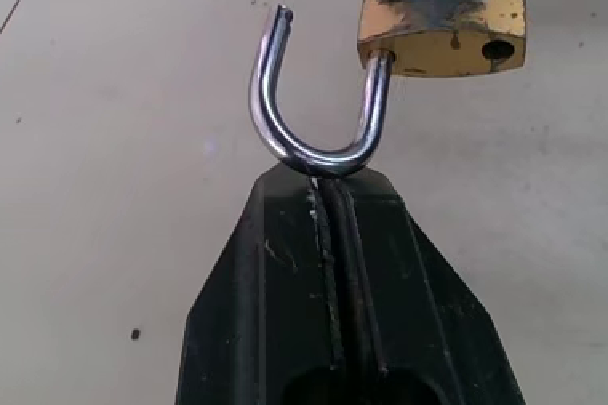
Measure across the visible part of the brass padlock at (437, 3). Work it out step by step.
Real size ≈ 2.4 cm
Endpoints: (362, 5), (524, 1)
Apparent size = sqrt((524 - 362)^2 + (5 - 1)^2) = 162 px
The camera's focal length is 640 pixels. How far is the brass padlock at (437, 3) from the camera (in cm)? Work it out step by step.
Depth = focal length * real size / apparent size = 640 * 2.4 / 162 = 9.5 cm
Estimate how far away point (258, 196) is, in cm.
8.1
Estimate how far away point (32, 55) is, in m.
0.263
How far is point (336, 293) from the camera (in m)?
0.068
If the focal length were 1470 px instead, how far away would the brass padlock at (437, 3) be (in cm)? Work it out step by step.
Depth = focal length * real size / apparent size = 1470 * 2.4 / 162 = 21.8 cm
